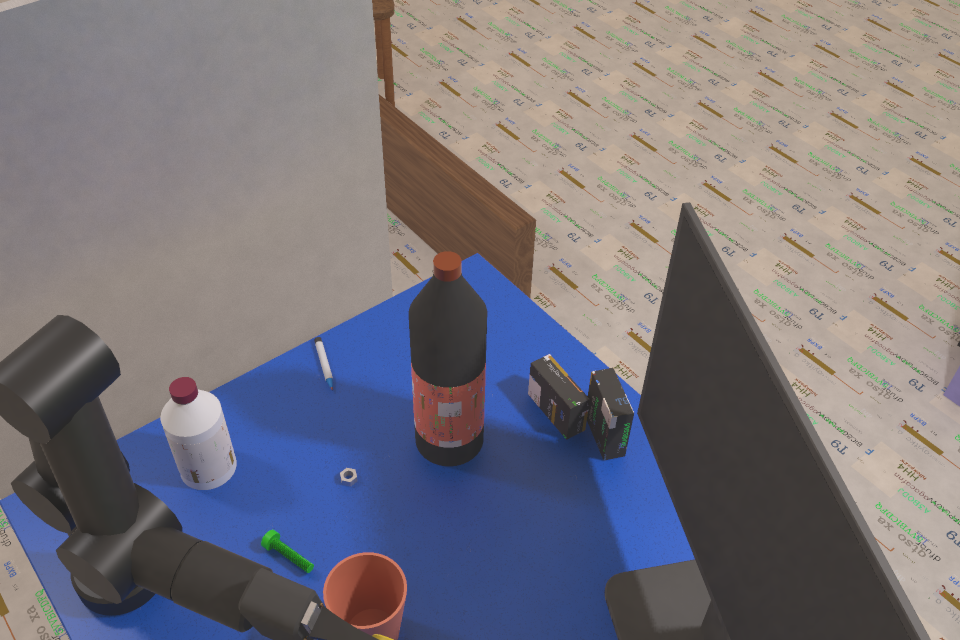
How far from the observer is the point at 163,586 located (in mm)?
841

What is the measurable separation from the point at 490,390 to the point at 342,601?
0.37 meters

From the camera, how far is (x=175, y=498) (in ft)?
3.85

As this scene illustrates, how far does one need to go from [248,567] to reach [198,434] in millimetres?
298

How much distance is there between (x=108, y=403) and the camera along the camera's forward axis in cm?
156.5

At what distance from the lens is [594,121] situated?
3.15 m

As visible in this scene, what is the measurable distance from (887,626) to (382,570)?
537 mm

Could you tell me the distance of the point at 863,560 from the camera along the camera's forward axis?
0.67 m

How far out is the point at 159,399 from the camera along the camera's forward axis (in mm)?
1633

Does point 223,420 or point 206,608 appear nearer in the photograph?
point 206,608

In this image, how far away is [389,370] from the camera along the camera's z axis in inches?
51.95

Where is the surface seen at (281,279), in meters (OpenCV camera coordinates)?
(-0.340, -0.069, 1.649)

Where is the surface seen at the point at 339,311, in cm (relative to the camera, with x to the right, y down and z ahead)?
(-26.2, -1.6, 179.6)

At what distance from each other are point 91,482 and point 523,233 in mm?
1600

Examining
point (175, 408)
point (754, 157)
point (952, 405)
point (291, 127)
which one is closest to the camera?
point (175, 408)

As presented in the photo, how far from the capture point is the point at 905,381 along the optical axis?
2.40 m

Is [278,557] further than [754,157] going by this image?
No
